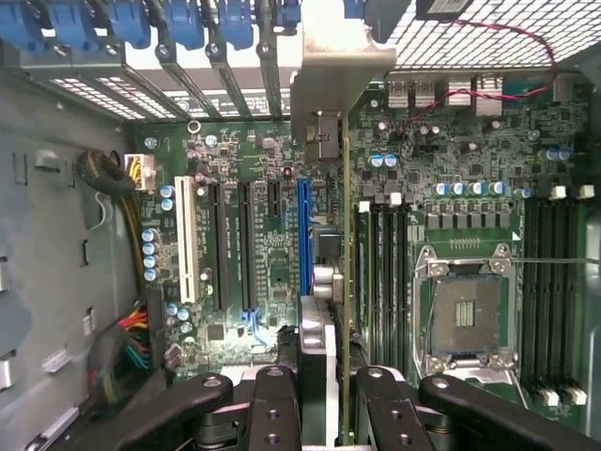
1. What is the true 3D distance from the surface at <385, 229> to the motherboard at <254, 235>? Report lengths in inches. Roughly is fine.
4 in
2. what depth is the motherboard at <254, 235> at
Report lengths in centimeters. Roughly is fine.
26 cm
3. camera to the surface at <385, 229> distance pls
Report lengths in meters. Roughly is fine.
0.26 m
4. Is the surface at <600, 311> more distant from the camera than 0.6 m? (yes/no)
no
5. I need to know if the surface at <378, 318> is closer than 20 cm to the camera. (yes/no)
no
